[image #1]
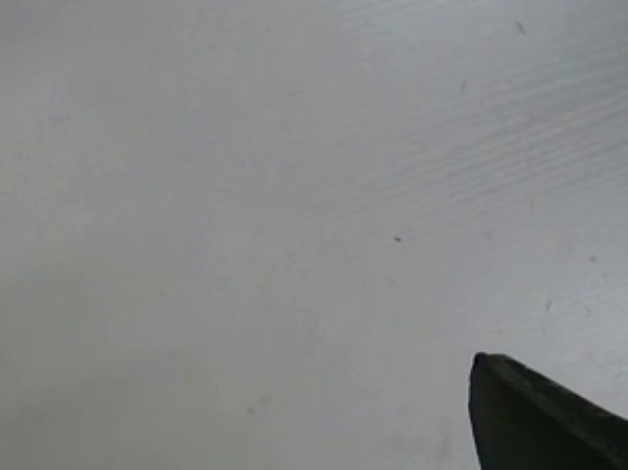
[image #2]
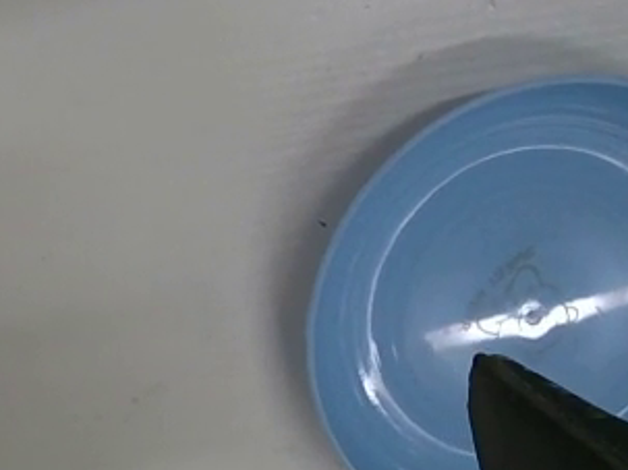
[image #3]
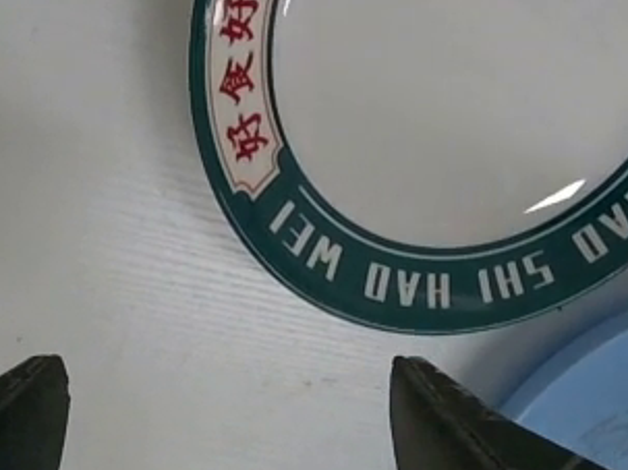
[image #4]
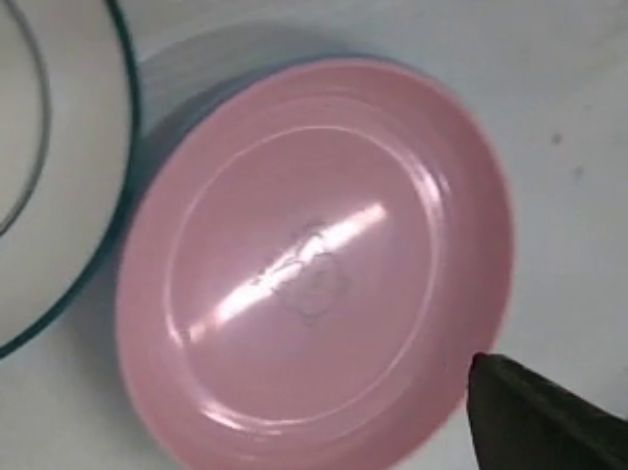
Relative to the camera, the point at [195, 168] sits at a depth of 32 cm.
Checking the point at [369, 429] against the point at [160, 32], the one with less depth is the point at [160, 32].
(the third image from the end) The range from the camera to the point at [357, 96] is 32 cm.
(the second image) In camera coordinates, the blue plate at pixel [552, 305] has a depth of 35 cm.
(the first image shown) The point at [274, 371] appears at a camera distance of 38 cm.
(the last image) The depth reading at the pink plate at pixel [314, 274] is 37 cm.
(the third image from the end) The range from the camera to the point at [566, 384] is 35 cm.
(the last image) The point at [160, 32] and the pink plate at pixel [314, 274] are 13 cm apart.
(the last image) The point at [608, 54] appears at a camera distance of 44 cm.
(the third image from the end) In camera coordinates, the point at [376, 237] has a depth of 32 cm.
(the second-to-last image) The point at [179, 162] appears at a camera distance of 25 cm.
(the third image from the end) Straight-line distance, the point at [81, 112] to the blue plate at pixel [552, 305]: 21 cm.
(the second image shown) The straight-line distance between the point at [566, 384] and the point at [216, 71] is 20 cm.
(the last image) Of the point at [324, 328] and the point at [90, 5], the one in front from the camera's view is the point at [90, 5].
